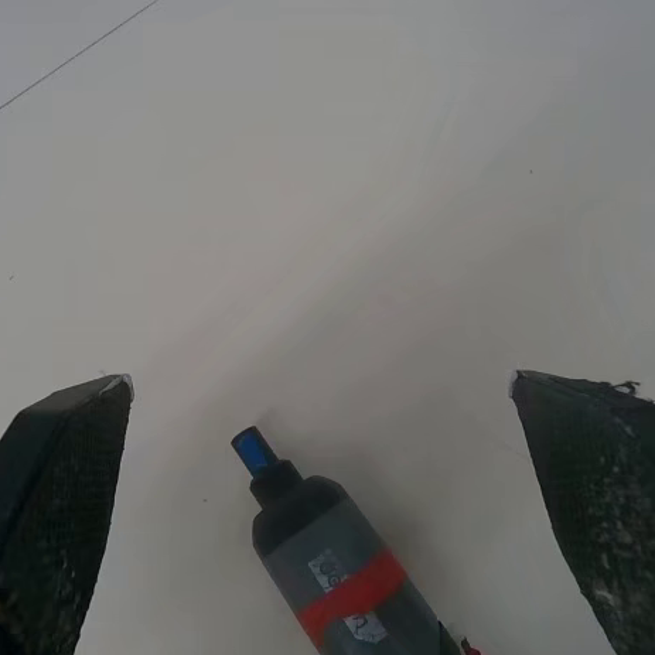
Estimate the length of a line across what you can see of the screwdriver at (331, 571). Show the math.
Actual span ≈ 3.1 cm
Edges: (286, 603), (381, 537)
Apparent span = sqrt((381 - 286)^2 + (603 - 537)^2) = 116 px
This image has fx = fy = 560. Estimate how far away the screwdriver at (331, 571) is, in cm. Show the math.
Depth = focal length * actual span / apparent span = 560 * 3.1 / 116 = 15.0 cm
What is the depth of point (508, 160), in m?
0.20
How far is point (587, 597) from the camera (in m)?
0.08
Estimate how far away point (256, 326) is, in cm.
19.9
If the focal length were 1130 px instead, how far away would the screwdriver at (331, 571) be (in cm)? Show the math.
Depth = focal length * actual span / apparent span = 1130 * 3.1 / 116 = 30.2 cm
